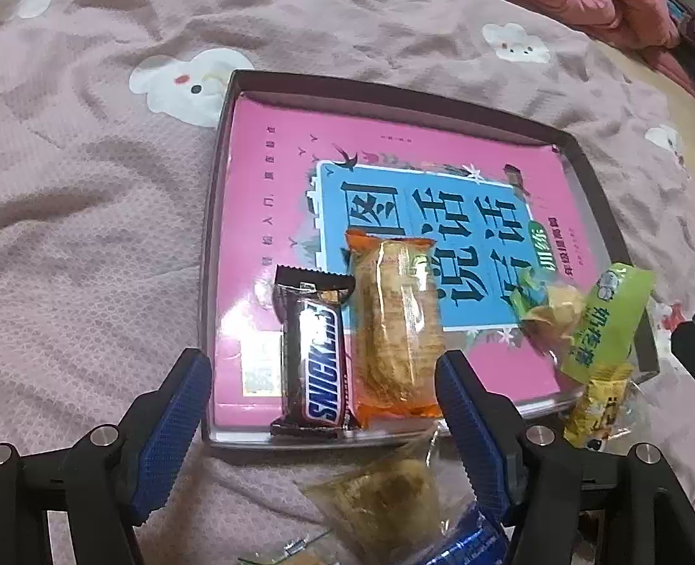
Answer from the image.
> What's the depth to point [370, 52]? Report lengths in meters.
about 0.304 m
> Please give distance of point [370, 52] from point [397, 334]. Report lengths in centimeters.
about 25.3 cm
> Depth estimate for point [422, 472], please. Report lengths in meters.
about 0.153 m
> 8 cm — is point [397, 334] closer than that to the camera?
no
